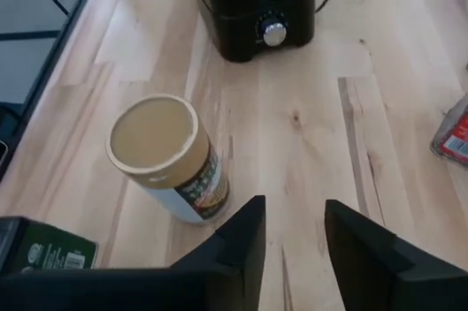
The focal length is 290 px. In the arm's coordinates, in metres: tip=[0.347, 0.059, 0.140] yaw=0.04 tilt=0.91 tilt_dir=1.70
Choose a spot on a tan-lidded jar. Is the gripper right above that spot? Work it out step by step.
Tan-lidded jar: at (163, 155)
Spot straight below the gripper: (302, 276)
Error right in the image ≈ -0.079 m
Error up in the image ≈ 0.052 m
Image right, in the arm's axes = (cos(yaw), sin(yaw)) = (cos(0.04), sin(0.04)) = (0.999, 0.040)
Image up, in the arm's axes = (-sin(yaw), cos(yaw)) = (-0.040, 0.999)
Move = error right * image right + error up * image up = -0.079 * (0.999, 0.040) + 0.052 * (-0.040, 0.999) = (-0.081, 0.049) m
Goal = tip + move = (0.347, 0.059) + (-0.081, 0.049) = (0.266, 0.108) m
Distance to move = sqrt((-0.081)^2 + 0.049^2) = 0.095 m
Lined up (within 0.02 m)? 0.095 >= 0.02, so no
